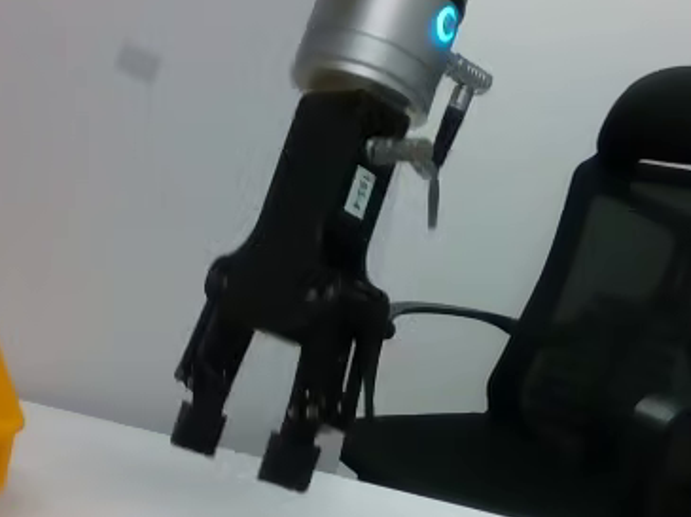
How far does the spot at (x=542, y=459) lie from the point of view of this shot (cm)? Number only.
212.9
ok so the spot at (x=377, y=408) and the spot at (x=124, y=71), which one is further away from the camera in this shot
spot at (x=377, y=408)
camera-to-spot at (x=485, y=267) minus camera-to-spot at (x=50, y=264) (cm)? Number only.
171.7
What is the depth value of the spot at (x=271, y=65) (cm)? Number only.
83.0
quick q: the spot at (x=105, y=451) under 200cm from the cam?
Yes
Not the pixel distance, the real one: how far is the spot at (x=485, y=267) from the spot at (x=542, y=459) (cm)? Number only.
55.7
